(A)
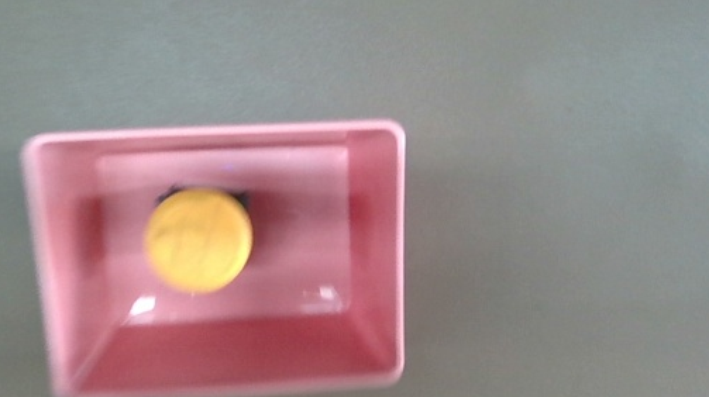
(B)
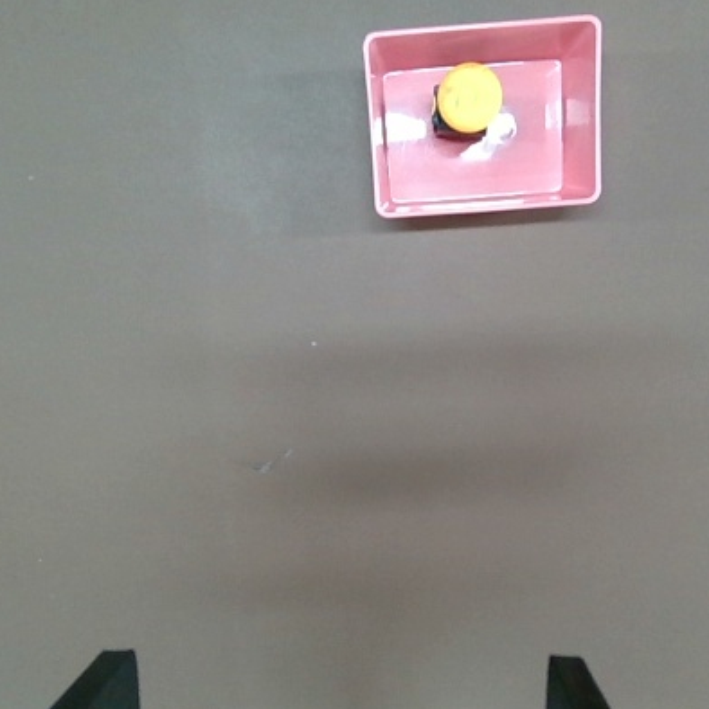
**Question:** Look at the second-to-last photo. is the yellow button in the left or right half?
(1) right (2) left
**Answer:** (2) left

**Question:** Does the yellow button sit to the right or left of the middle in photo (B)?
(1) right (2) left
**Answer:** (1) right

